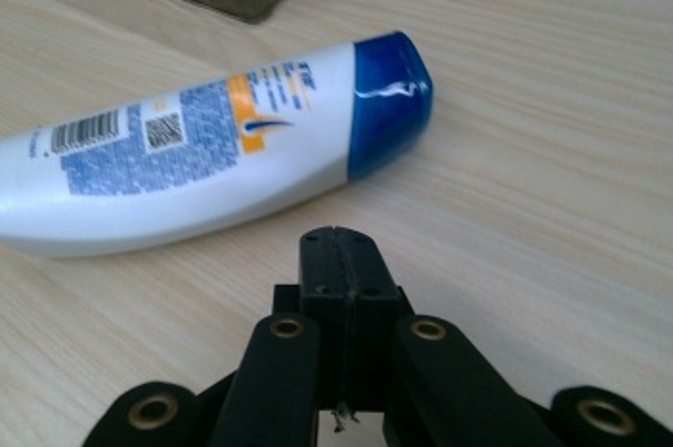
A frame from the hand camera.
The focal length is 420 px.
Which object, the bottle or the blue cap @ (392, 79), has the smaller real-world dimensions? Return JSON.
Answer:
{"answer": "blue cap"}
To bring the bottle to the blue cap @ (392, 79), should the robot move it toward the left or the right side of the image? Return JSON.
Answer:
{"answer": "right"}
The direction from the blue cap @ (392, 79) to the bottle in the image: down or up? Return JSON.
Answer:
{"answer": "down"}
